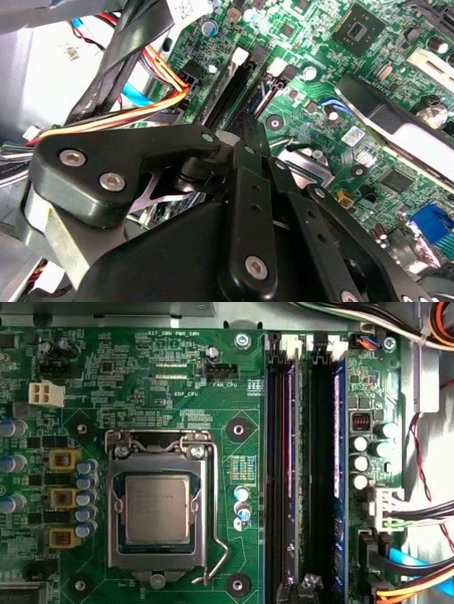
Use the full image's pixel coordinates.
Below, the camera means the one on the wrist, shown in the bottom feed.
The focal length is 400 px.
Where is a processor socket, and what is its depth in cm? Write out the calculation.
Position in the image: (159, 511)
Edge pixels: (157, 475), (157, 544)
Apparent size = 544 - 475 = 69 px
True size ≈ 3.2 cm
Distance from the camera = focal length * true size / apparent size = 400 * 3.2 / 69 = 18.6 cm
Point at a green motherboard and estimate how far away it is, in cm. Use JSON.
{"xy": [104, 369], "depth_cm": 19.1}
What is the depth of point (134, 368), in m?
0.19
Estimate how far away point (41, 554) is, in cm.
18.8
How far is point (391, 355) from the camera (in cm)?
19.8
